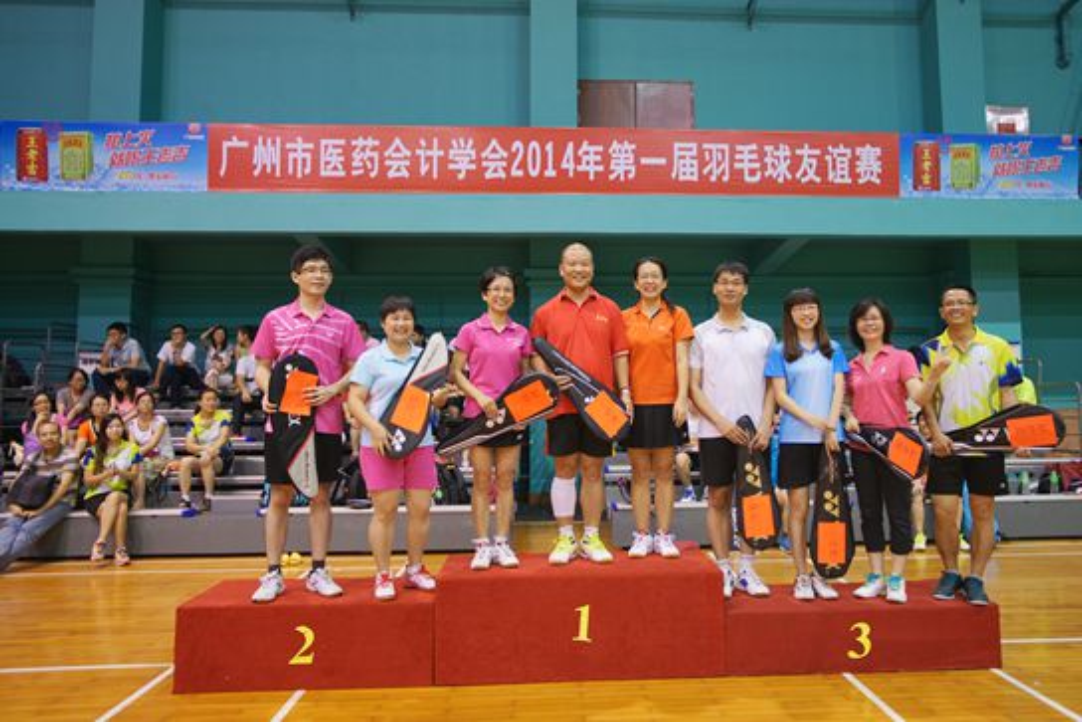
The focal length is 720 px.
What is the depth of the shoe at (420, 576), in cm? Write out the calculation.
Opposite edges: (399, 577), (434, 577)
True span across the line of sight ≈ 18.8 cm
Apparent span = 434 - 399 = 35 px
Depth = focal length * true span / apparent span = 720 * 18.8 / 35 = 386.7 cm
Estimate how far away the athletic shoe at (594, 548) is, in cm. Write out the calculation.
Opposite edges: (579, 551), (611, 551)
True span across the line of sight ≈ 17.5 cm
Apparent span = 611 - 579 = 32 px
Depth = focal length * true span / apparent span = 720 * 17.5 / 32 = 393.8 cm
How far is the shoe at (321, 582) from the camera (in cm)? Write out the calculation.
Opposite edges: (305, 587), (341, 587)
True span across the line of sight ≈ 18.6 cm
Apparent span = 341 - 305 = 36 px
Depth = focal length * true span / apparent span = 720 * 18.6 / 36 = 372.0 cm
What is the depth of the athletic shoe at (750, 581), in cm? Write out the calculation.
Opposite edges: (741, 564), (766, 596)
True span across the line of sight ≈ 22.2 cm
Apparent span = sqrt((766 - 741)^2 + (596 - 564)^2) = 41 px
Depth = focal length * true span / apparent span = 720 * 22.2 / 41 = 389.9 cm
